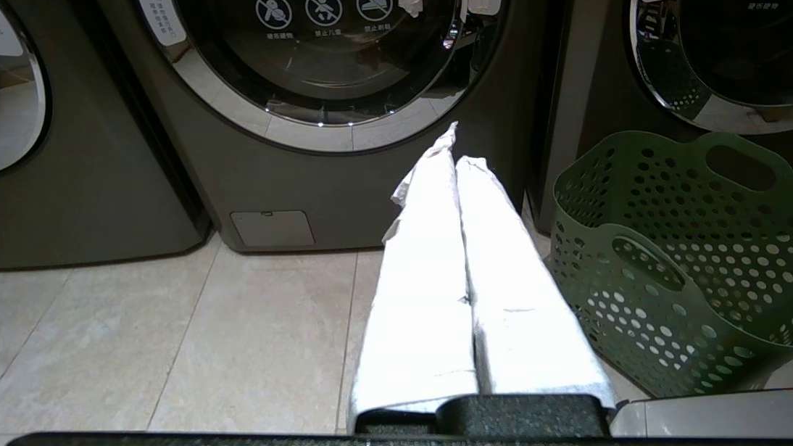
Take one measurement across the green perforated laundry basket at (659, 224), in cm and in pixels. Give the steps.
Physical span ≈ 40.6 cm
Edge pixels: (588, 151), (790, 359)
Span in the image = sqrt((790 - 588)^2 + (359 - 151)^2) = 290 px
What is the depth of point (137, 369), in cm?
92.0
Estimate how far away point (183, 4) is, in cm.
68.4
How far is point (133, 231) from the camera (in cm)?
104.1
